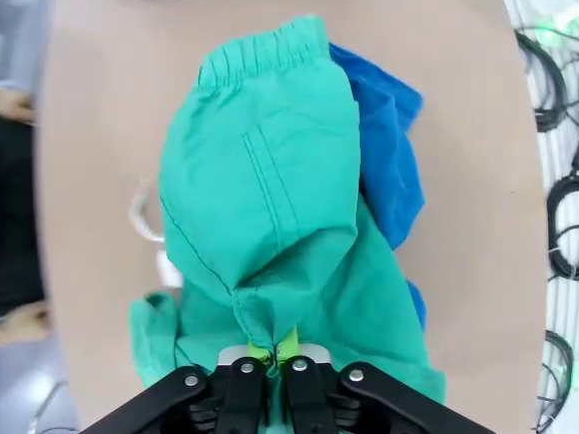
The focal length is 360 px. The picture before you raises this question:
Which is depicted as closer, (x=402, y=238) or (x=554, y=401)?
(x=402, y=238)

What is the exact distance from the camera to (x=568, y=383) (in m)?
0.469

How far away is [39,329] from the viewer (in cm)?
50.1

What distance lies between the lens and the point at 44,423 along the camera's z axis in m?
1.244

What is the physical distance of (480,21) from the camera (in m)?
0.355

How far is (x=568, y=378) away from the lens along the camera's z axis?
1.549 feet

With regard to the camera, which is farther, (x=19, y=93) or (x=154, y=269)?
(x=19, y=93)

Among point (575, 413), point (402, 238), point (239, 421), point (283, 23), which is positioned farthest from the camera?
point (575, 413)

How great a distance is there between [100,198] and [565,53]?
2.618ft

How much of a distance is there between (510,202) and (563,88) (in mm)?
349

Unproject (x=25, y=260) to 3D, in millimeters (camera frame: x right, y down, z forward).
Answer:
(-414, 66, 461)

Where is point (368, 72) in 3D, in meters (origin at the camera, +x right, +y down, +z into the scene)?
(0.079, -0.146, 0.344)

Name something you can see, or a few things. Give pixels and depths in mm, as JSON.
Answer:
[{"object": "table", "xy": [475, 190], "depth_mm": 356}, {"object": "bottoms", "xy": [264, 201], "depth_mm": 144}]

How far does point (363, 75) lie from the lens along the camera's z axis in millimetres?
343

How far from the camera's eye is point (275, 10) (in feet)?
1.161

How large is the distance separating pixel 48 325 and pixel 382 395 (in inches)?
25.02

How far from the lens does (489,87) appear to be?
0.356 meters

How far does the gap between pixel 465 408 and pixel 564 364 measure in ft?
1.043
